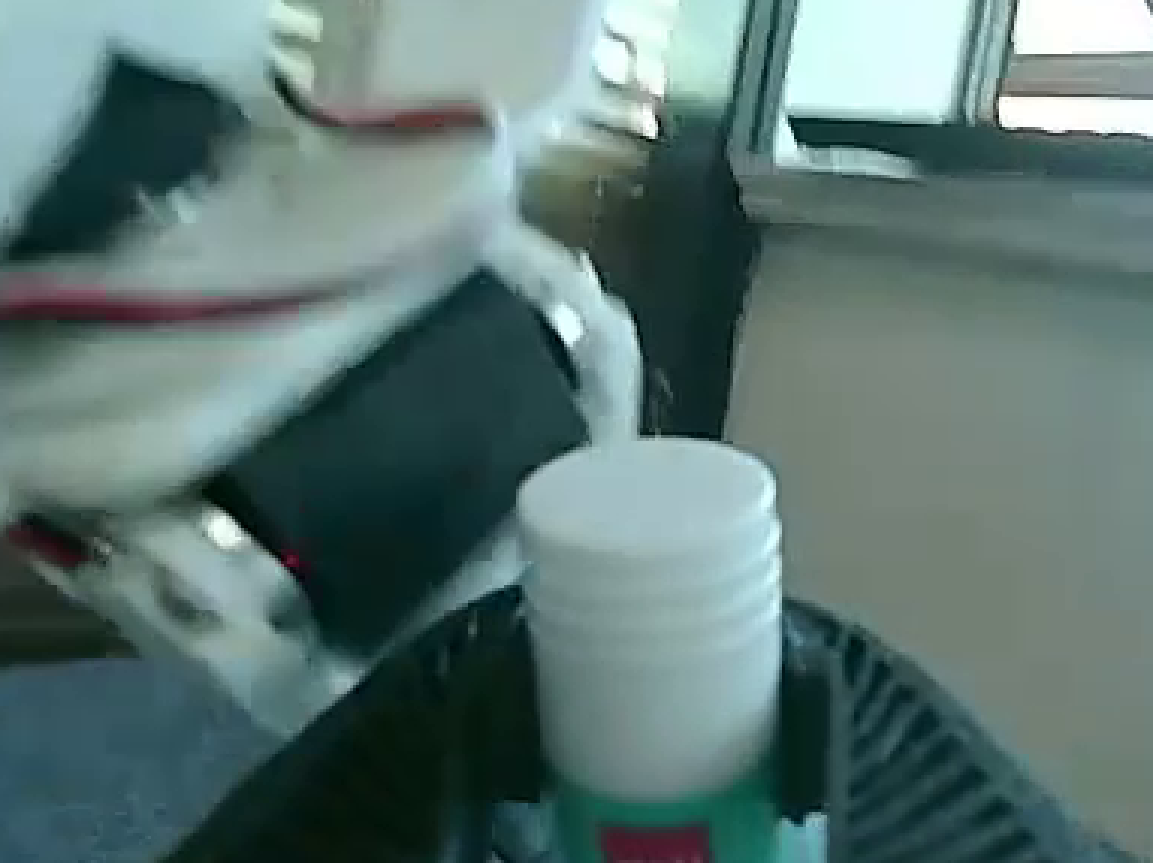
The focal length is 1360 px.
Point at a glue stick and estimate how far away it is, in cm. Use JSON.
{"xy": [647, 532], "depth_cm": 10.9}
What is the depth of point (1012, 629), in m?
0.613
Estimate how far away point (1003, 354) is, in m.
0.622
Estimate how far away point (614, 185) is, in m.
0.720
